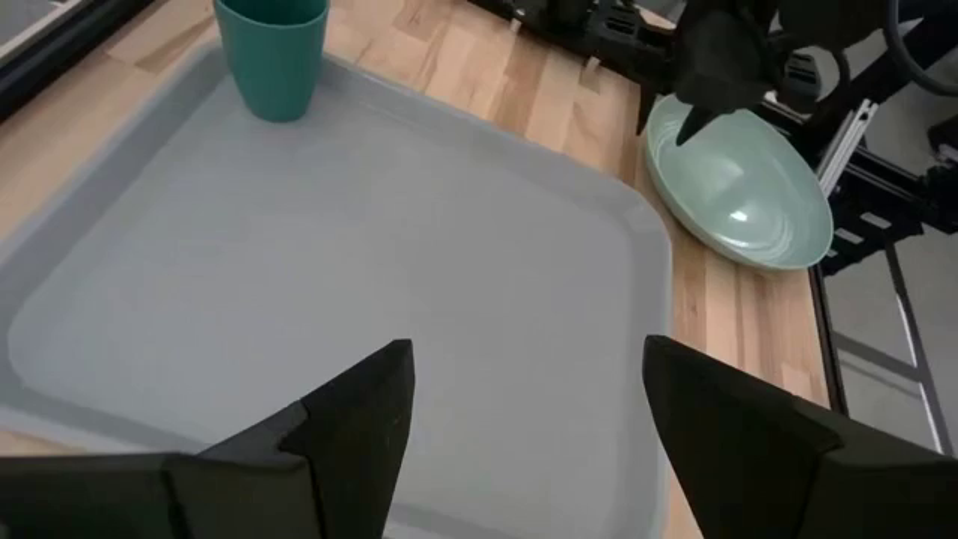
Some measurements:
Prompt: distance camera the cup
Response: 327 mm

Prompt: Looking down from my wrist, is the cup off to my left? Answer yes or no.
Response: yes

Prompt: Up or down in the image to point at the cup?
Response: up

